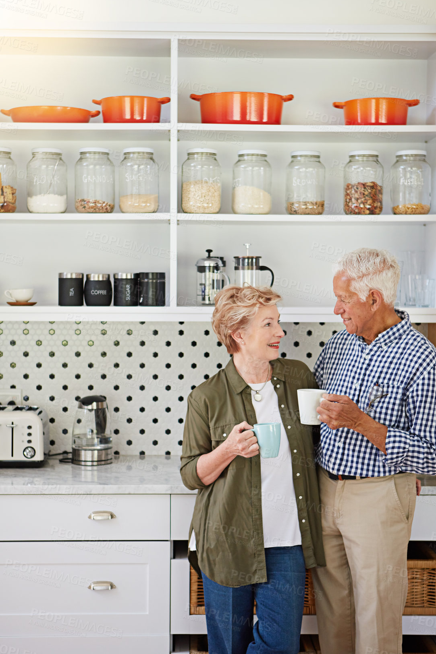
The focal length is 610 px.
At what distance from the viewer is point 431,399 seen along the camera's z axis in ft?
5.79

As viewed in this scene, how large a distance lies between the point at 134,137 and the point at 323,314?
101cm

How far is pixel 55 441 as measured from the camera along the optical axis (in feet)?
8.50

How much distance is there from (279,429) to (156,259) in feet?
3.82

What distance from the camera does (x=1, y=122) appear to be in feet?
7.49

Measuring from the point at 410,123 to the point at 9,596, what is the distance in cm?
235

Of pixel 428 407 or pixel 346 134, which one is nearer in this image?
pixel 428 407

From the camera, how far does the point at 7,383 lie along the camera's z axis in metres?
2.58

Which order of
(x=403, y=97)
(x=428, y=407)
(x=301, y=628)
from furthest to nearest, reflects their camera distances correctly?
(x=403, y=97) > (x=301, y=628) > (x=428, y=407)

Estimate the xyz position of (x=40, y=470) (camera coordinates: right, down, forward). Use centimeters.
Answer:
(-67, 54, 232)

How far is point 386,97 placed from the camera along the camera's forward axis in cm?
249

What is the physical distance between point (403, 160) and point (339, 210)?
12.8 inches

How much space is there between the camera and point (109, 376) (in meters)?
2.59

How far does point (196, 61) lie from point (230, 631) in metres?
2.11

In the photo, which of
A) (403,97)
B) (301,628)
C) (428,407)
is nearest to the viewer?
(428,407)

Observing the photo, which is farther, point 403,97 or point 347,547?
point 403,97

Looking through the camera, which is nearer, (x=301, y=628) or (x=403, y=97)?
(x=301, y=628)

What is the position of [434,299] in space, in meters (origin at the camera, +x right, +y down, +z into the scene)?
(0.83, -0.11, 2.37)

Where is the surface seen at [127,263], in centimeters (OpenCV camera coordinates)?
(-38, -26, 255)

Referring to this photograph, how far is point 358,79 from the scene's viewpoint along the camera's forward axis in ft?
8.33

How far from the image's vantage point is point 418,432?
176 centimetres

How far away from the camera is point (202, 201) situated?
90.8 inches

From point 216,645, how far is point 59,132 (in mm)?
1858
